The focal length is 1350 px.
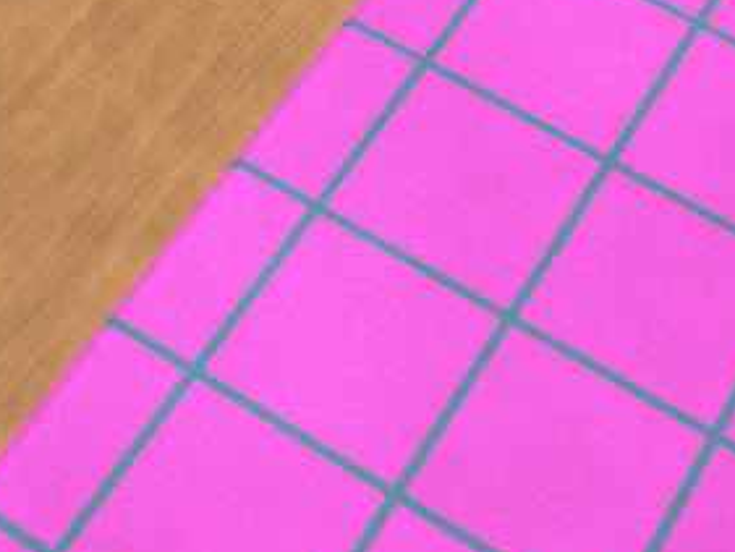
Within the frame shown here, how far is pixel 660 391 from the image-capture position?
22.8cm

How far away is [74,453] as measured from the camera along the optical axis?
8.20 inches

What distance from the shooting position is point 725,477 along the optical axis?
0.729 ft

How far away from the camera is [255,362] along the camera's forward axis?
221mm

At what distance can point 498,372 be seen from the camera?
0.226 m
